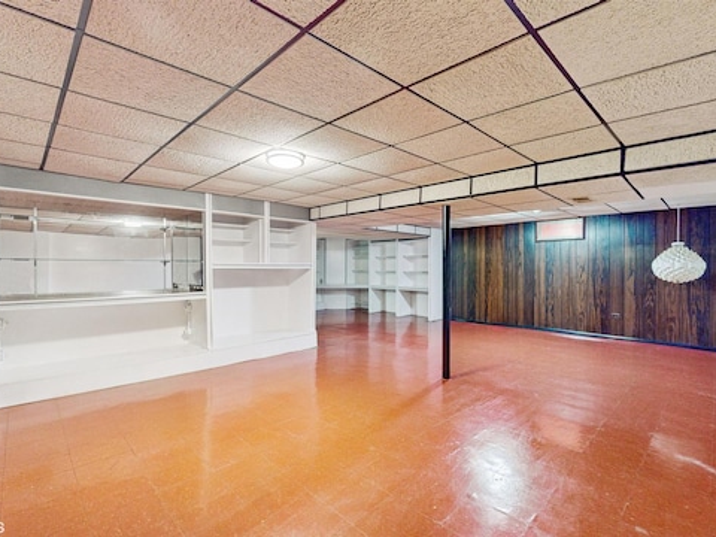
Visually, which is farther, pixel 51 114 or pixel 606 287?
pixel 606 287

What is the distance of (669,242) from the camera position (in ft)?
20.0

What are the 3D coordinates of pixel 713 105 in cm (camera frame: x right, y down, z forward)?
(204, -93, 214)

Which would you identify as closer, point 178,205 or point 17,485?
point 17,485

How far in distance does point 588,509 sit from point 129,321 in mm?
5215

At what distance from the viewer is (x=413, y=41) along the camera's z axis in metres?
1.57

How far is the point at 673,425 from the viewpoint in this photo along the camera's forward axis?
3093 mm

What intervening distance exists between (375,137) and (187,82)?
1281 mm

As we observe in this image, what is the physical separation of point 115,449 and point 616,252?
24.9ft

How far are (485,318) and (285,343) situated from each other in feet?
15.9

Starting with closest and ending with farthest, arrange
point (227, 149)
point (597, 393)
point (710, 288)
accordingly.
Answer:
point (227, 149)
point (597, 393)
point (710, 288)

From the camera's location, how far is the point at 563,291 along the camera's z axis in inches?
286

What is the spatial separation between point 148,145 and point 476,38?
253 cm

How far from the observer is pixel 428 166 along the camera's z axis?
11.6 ft

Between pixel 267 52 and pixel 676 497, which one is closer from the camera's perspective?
pixel 267 52

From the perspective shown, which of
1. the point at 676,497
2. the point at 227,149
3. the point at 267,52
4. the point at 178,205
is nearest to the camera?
the point at 267,52

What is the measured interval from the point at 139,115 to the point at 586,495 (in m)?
3.51

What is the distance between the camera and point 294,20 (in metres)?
1.45

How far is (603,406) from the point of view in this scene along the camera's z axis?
353 centimetres

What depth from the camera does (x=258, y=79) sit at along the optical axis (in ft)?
6.27

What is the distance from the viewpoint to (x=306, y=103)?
2.17 meters

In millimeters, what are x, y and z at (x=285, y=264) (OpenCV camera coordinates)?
(-1068, -55, 5607)

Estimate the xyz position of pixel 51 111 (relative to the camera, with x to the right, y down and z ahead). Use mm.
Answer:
(-1862, -956, 2322)
